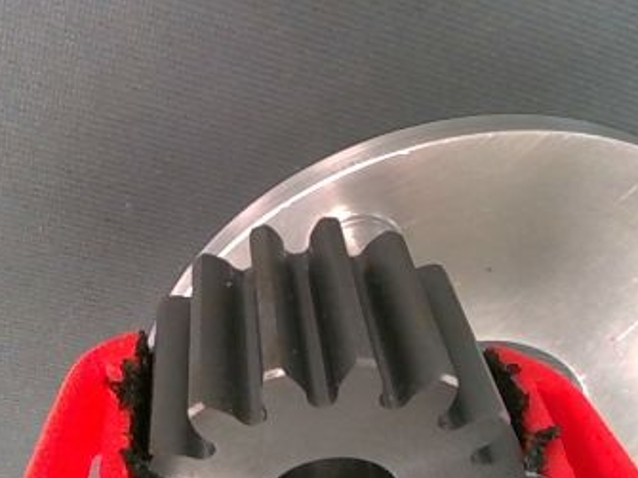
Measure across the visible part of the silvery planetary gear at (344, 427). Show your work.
True span ≈ 3.7 cm
Edge pixels: (148, 447), (505, 411)
Span in pixels = sqrt((505 - 148)^2 + (447 - 411)^2) = 359 px
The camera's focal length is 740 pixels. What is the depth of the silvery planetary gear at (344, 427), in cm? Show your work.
Depth = focal length * true span / span in pixels = 740 * 3.7 / 359 = 7.6 cm
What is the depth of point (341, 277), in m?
0.083
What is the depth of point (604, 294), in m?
0.135
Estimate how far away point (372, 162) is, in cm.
12.1
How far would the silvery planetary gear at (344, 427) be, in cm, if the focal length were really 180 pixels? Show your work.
Depth = focal length * true span / span in pixels = 180 * 3.7 / 359 = 1.9 cm
